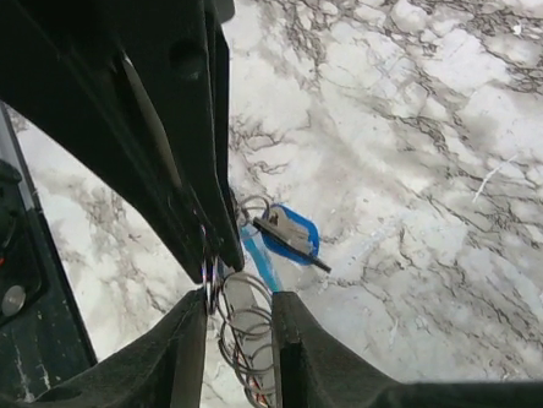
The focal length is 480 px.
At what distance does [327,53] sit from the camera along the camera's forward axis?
1.353ft

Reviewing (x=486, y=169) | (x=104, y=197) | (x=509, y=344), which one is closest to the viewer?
(x=509, y=344)

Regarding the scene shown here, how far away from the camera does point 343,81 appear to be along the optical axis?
15.42 inches

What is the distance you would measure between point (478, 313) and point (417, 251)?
52mm

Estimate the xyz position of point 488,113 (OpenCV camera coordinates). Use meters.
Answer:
(0.144, -0.060, 0.326)

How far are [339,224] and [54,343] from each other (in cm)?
26.6

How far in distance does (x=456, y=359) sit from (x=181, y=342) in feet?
0.715

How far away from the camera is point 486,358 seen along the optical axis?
0.856 feet

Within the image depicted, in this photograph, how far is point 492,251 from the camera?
0.285 metres

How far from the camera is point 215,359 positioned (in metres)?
0.331

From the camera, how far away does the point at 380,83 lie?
374 millimetres

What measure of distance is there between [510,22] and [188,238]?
31.3cm

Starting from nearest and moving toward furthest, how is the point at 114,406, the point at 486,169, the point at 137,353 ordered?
the point at 114,406
the point at 137,353
the point at 486,169

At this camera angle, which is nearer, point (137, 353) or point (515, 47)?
point (137, 353)

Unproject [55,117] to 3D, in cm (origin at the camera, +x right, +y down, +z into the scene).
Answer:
(-4.7, -1.9, 10.4)

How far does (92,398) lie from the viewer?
0.065 meters

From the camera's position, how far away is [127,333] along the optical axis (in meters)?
0.375

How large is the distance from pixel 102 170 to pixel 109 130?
0.042 ft

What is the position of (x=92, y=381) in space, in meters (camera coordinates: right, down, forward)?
(-0.029, 0.029, 0.075)

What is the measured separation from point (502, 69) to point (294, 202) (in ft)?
0.555

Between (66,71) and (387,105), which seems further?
(387,105)

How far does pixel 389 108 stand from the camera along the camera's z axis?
36.1cm

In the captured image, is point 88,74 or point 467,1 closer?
point 88,74
